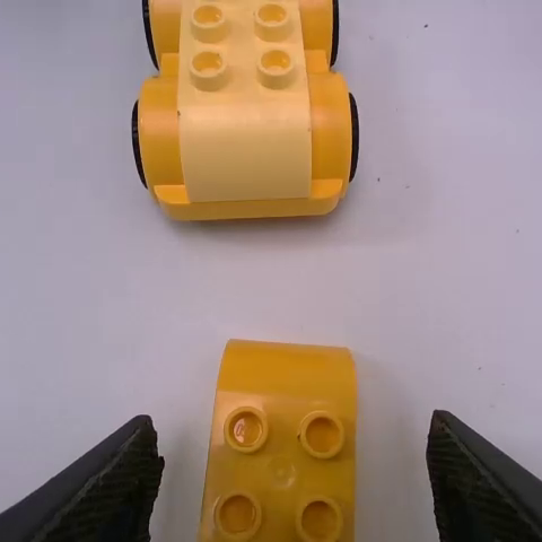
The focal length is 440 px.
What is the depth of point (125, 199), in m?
0.140
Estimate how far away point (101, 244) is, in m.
0.134
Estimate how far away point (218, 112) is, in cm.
10.5
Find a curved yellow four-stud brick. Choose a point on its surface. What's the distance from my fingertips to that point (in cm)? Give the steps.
Where the fingertips would meet: at (293, 438), depth ≈ 9.5 cm
Curved yellow four-stud brick: at (281, 473), depth ≈ 9.2 cm
Ahead = object depth − fingertip depth = 9.2 − 9.5 = -0.3 cm
Right of the fingertips ≈ -0.3 cm
Down from the fingertips ≈ 0.6 cm
Straight-line distance = √(ahead² + right² + down²) = √((-0.3)² + (-0.3)² + 0.6²) = 0.7 cm
